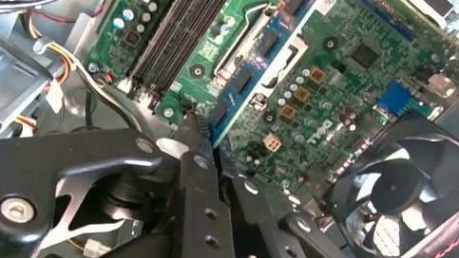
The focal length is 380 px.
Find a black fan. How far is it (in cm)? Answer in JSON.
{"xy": [403, 192], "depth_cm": 23.7}
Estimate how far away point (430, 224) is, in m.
0.21
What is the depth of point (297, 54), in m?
0.29
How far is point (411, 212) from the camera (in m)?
0.23
